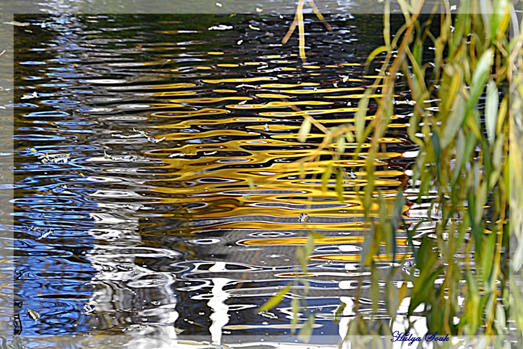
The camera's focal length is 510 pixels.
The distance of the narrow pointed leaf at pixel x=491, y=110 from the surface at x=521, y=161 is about 9 cm.
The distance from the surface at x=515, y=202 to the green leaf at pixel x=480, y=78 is 18 cm.
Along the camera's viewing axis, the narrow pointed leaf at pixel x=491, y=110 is 68 cm out.
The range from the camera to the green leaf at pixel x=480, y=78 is 66 cm.
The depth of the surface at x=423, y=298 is 75 cm.
